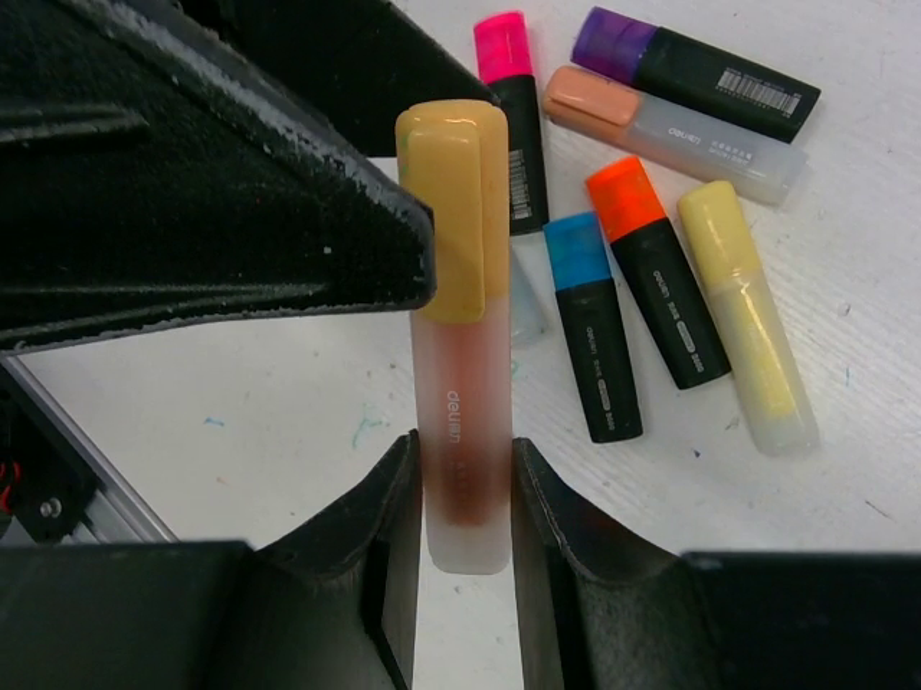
Does the frosted barrel at pixel (464, 417) stretch wider than 50 mm?
A. No
B. Yes
Answer:
A. No
